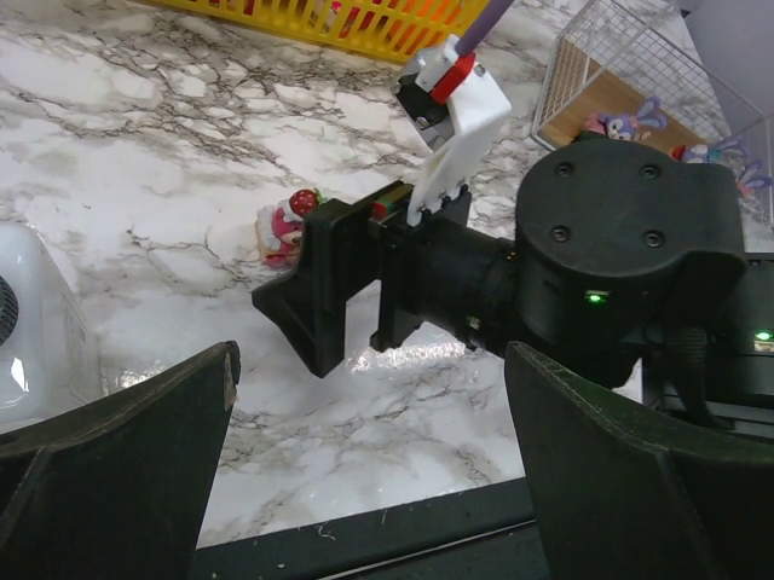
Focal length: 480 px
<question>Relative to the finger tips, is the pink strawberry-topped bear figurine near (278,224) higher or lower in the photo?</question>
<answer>higher</answer>
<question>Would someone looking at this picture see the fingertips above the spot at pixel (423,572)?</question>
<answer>yes</answer>
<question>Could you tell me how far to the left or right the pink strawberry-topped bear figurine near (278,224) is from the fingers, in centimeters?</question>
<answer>7.5 centimeters to the left</answer>
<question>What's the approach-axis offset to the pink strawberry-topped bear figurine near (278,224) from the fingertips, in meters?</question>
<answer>0.181 meters</answer>
